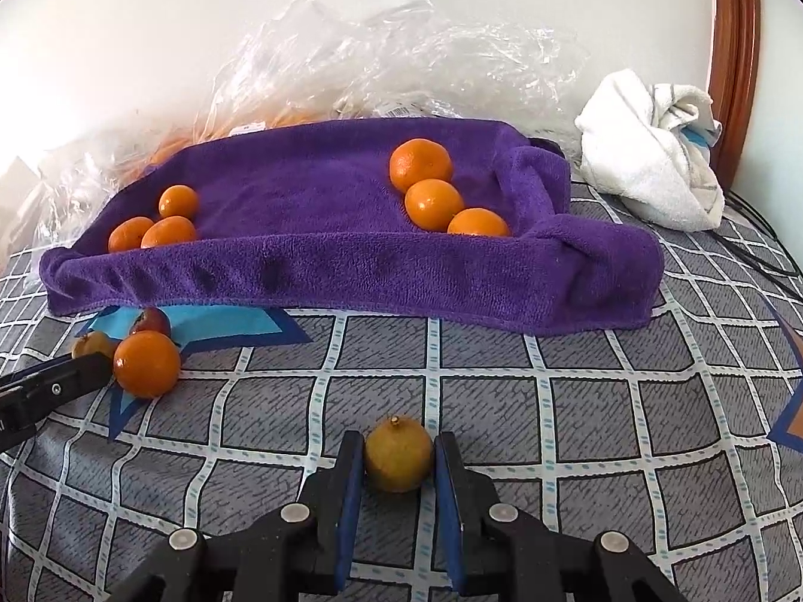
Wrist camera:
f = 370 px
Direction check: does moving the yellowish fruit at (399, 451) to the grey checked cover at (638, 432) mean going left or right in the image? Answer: right
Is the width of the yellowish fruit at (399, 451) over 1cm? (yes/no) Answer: yes
